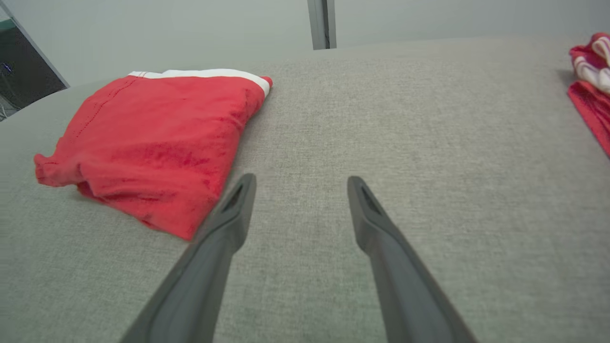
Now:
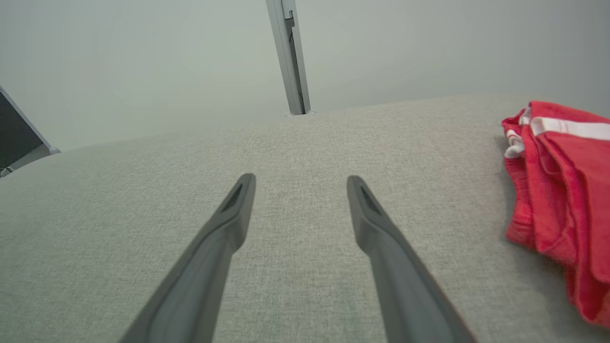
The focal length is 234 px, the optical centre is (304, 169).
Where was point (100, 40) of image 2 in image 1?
out of view
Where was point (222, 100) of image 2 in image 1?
[243, 40]
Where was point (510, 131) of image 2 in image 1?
[579, 58]
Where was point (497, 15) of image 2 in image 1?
out of view
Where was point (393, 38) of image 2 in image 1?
out of view
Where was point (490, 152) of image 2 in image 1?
[552, 82]
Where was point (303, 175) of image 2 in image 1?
[339, 97]
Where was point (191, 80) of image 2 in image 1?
[211, 15]
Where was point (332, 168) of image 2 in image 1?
[372, 91]
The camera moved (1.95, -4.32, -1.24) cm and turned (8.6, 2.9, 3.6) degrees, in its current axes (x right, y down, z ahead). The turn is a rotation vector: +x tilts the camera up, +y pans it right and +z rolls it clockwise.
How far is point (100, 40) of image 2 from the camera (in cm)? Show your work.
Match in image 1: out of view, so can't triangulate
Depth by eye ≈ 61.3 cm
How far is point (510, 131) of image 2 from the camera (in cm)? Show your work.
Match in image 1: (579, 58)
Lens distortion: too large to triangulate
Depth by eye ≈ 22.1 cm
